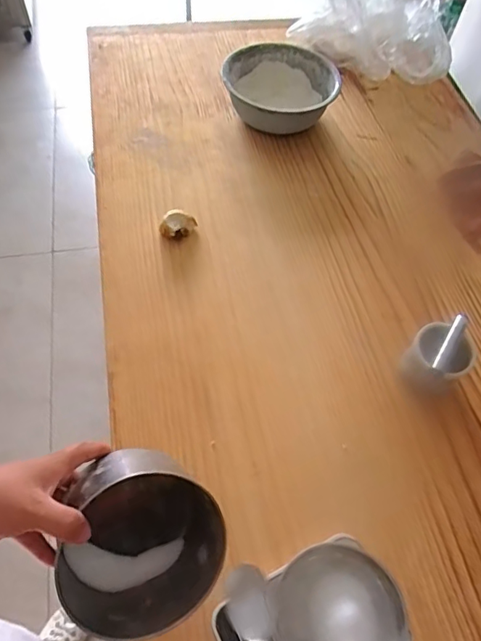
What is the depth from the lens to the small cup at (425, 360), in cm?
64.2
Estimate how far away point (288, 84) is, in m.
0.921
